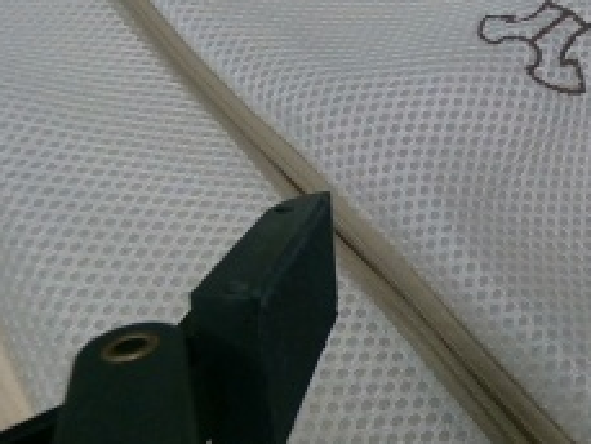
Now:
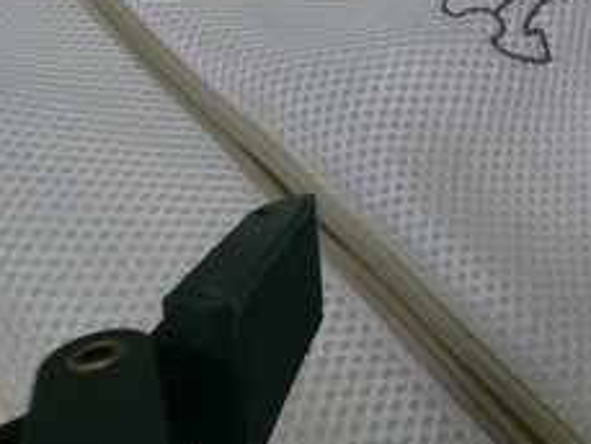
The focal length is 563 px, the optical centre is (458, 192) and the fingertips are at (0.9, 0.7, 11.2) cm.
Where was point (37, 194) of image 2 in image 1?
[76, 208]
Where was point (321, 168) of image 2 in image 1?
[356, 192]
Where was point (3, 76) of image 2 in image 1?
[43, 85]
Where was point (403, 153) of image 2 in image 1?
[439, 181]
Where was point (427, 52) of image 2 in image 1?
[464, 80]
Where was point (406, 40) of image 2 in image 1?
[444, 65]
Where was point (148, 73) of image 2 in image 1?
[184, 87]
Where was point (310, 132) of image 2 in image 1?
[347, 156]
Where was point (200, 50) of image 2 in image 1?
[237, 66]
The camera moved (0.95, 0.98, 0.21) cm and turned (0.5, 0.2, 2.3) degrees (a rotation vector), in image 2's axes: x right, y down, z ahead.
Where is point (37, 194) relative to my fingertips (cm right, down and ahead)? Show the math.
Match in image 1: (76, 208)
Lens distortion: small
Without the rotation = (76, 208) rotated by (-0.5, -0.2, -2.3) degrees = (74, 228)
Disparity in x = 74 - 37 = 37 px
Pixels from centre = 74 - 458 = -384 px
Depth = (focal length × move right - pixels from centre × move ahead) / disparity = (563 × 0.95 - (-384) × 0.21) / 37 = (534.85 - (-80.64)) / 37 = 615.49 / 37 = 16.6 cm
Right of the camera ≈ -12.6 cm
Down from the camera ≈ 0.1 cm
From the fingertips = (right, down, depth) - fingertips = (-12.6, 0.1, 16.6) - (0.9, 0.7, 11.2) = (-13.5, -0.6, 5.4) cm
Between the fingers? no
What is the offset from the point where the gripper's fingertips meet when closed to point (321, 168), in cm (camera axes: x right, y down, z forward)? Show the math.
Match in image 1: (356, 192)
Lens distortion: small
Without the rotation = (356, 192) rotated by (-0.5, -0.2, -2.3) degrees = (354, 201)
Disparity in x = 354 - 321 = 33 px
Pixels from centre = 354 - 458 = -104 px
Depth = (focal length × move right - pixels from centre × move ahead) / disparity = (563 × 0.95 - (-104) × 0.21) / 33 = (534.85 - (-21.84)) / 33 = 556.69 / 33 = 16.9 cm
Right of the camera = (x - centre x) × depth / focal length = (321 - 458) × 16.9 / 563 = -4.1 cm
Down from the camera = (y - centre y) × depth / focal length = (168 - 192) × 16.9 / 563 = -0.7 cm
From the fingertips = (right, down, depth) - fingertips = (-4.1, -0.7, 16.9) - (0.9, 0.7, 11.2) = (-5.0, -1.4, 5.7) cm
Between the fingers? no
